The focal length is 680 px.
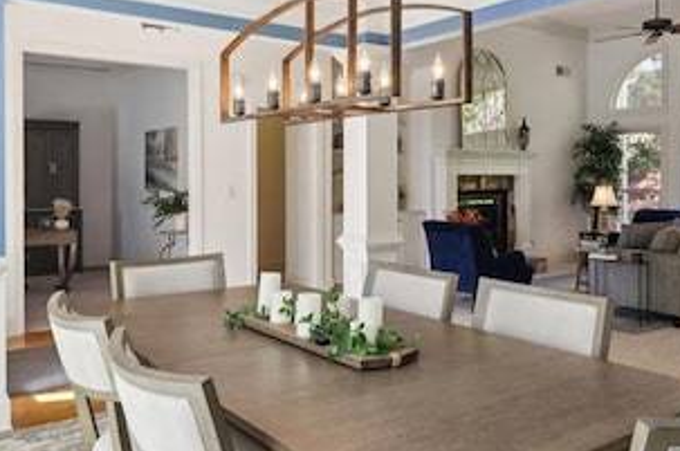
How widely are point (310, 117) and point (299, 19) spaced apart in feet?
8.14

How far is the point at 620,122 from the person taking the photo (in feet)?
30.2

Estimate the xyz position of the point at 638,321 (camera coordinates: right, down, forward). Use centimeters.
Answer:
(249, 79, 569)

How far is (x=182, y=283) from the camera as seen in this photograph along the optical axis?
3.23m

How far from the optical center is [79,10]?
3722 mm

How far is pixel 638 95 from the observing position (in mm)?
9082

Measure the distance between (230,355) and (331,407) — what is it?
535 mm

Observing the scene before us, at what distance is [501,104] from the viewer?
332 inches

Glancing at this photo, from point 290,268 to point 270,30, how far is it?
3168 mm

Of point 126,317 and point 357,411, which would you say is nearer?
point 357,411

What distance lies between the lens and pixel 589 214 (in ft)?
30.9

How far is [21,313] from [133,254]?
316cm

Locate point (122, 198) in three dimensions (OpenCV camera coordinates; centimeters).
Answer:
(-281, -37, 882)

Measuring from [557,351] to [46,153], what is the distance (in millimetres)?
7564

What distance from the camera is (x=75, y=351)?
1.90 meters

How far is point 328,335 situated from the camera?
6.94 feet

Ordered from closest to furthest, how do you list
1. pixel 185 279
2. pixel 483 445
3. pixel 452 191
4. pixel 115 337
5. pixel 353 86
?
pixel 483 445 → pixel 115 337 → pixel 353 86 → pixel 185 279 → pixel 452 191

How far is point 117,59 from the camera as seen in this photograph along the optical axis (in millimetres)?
5627

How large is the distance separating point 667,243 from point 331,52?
10.4 feet

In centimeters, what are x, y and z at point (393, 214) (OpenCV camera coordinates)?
(41, -10, 512)

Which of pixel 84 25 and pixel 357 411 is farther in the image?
pixel 84 25

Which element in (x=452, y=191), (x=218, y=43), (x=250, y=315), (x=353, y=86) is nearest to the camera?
(x=353, y=86)

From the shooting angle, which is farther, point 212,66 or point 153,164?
point 153,164
